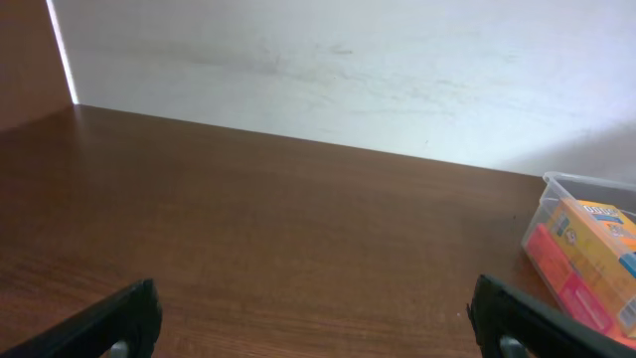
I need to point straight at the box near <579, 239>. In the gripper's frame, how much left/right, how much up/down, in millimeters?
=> You'd move 265 millimeters to the right and 125 millimeters down.
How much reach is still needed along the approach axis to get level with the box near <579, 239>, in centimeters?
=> It's 19.5 centimeters.
